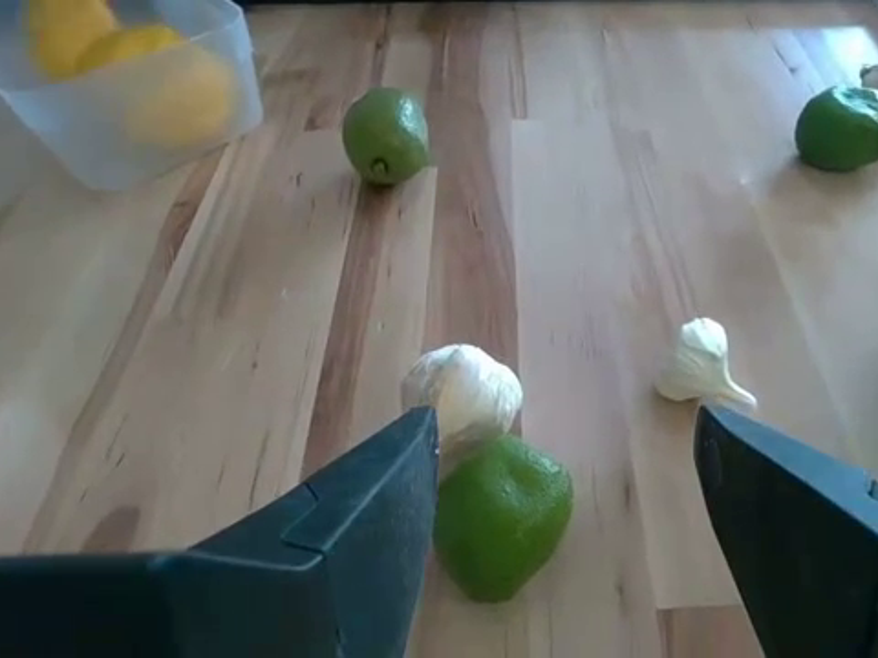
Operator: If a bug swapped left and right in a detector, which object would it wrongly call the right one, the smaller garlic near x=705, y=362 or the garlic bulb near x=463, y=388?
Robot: The garlic bulb.
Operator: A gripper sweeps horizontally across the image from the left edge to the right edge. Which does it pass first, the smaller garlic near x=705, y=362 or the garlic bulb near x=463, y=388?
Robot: The garlic bulb.
